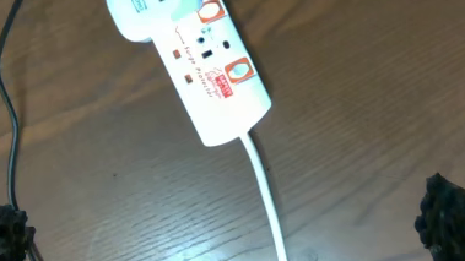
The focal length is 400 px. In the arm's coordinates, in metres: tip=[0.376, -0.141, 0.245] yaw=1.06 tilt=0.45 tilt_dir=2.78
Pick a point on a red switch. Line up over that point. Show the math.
Red switch: at (210, 10)
Spot straight below the gripper: (227, 128)
Offset right in the picture ≈ -0.014 m
Offset up in the picture ≈ 0.095 m
Picture right, in the arm's axes = (cos(yaw), sin(yaw)) = (cos(1.06), sin(1.06)) = (0.489, 0.872)
Picture up, in the arm's axes = (-sin(yaw), cos(yaw)) = (-0.872, 0.489)
Move = offset right * picture right + offset up * picture up = -0.014 * (0.489, 0.872) + 0.095 * (-0.872, 0.489) = (-0.090, 0.034) m
New position = tip + move = (0.376, -0.141) + (-0.090, 0.034) = (0.286, -0.107) m
Length of the move = sqrt((-0.090)^2 + 0.034^2) = 0.096 m
Lined up already (within 0.02 m)? 0.096 >= 0.02, so no
